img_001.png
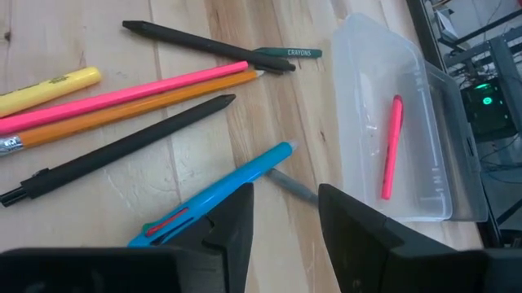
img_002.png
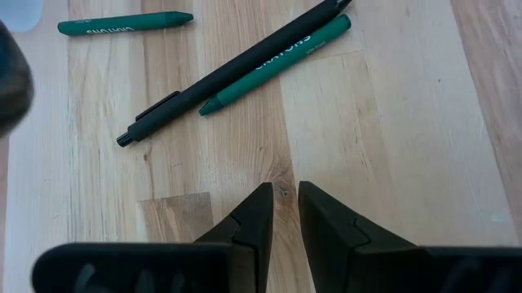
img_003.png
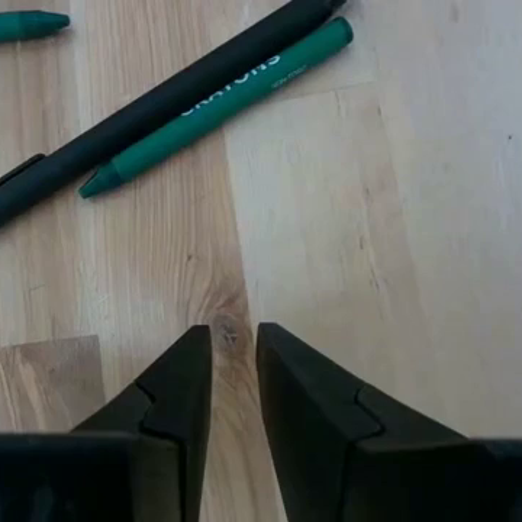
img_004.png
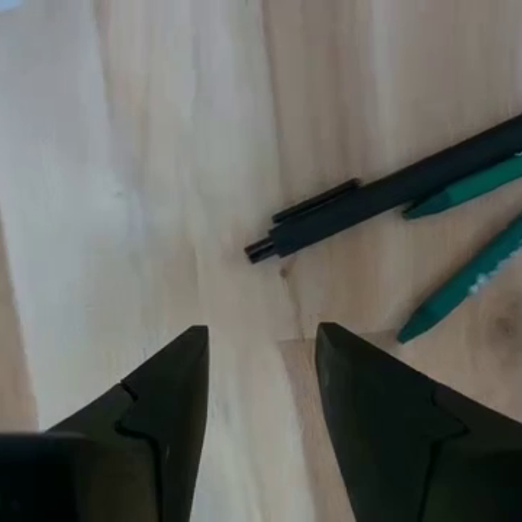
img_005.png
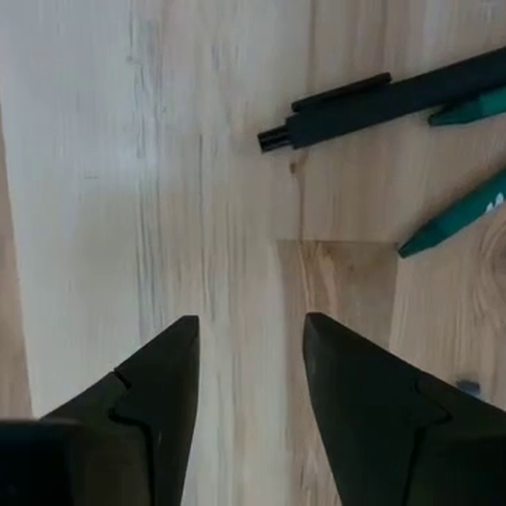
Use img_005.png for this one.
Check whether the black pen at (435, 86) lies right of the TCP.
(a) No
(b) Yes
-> b
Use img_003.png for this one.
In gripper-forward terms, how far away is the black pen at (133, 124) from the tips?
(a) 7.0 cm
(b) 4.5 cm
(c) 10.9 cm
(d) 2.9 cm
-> b
